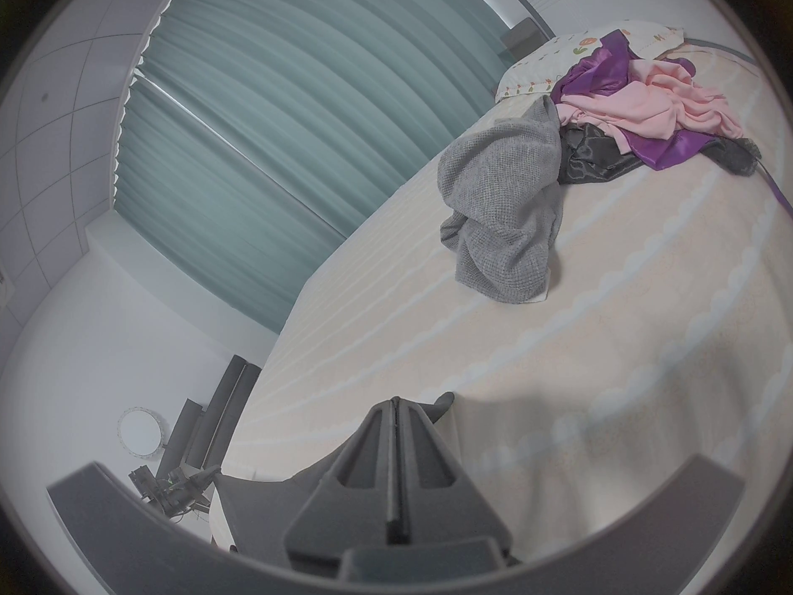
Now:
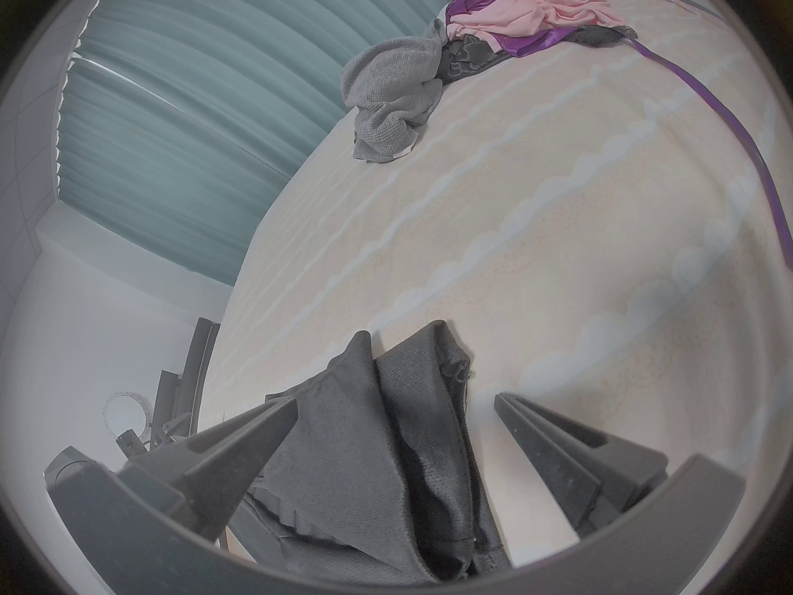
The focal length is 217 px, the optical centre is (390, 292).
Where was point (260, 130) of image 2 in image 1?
[320, 187]
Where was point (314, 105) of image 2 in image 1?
[374, 168]
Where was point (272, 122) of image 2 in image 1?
[332, 181]
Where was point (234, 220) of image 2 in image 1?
[285, 270]
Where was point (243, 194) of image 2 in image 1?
[297, 247]
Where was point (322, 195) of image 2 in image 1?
[400, 301]
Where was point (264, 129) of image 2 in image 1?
[324, 187]
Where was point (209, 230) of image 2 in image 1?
[259, 274]
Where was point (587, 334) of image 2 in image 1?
out of view
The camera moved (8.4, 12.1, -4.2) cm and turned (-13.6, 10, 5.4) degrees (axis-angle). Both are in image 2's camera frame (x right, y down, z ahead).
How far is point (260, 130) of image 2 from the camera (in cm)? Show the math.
Same point in image 1: (320, 187)
Lens distortion: too large to triangulate
Depth ≈ 102.5 cm
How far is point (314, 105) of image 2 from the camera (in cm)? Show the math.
Same point in image 1: (374, 168)
Lens distortion: too large to triangulate
Depth ≈ 99.3 cm
